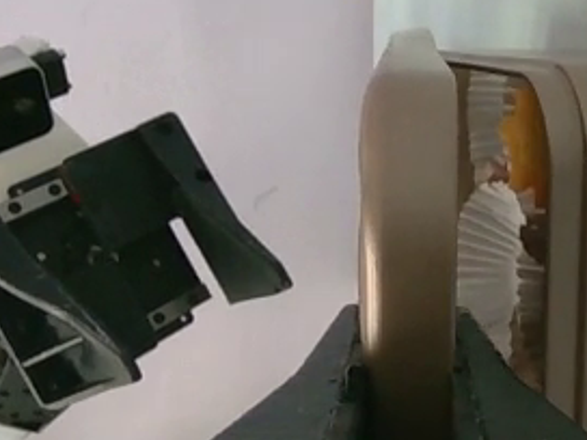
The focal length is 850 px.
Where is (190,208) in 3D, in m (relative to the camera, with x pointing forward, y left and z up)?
(0.412, 0.047, 0.006)

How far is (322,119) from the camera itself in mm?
923

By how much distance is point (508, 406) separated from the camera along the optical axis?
93mm

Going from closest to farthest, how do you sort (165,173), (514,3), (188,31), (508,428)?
(508,428) < (514,3) < (165,173) < (188,31)

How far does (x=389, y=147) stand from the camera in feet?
0.35

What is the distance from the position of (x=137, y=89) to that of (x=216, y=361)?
348 mm

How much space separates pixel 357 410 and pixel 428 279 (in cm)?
1.9

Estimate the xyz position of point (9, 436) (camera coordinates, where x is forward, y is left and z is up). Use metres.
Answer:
(0.562, 0.176, -0.137)

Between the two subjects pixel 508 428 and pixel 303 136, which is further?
pixel 303 136

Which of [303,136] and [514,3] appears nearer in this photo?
[514,3]

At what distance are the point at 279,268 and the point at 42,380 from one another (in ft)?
0.38

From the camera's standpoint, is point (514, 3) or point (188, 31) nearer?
point (514, 3)

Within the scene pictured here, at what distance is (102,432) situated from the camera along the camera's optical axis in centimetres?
108.4

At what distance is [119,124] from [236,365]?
33.1 cm

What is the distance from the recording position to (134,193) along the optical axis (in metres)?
0.42

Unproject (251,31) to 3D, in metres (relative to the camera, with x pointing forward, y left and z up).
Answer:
(0.882, 0.041, 0.194)

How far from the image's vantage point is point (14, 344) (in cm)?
39.1

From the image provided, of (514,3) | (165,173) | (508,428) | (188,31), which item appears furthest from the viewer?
(188,31)

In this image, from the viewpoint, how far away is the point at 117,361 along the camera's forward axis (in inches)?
13.49

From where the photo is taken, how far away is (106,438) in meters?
1.09

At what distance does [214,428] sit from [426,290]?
3.378 feet

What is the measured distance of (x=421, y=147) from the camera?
105mm
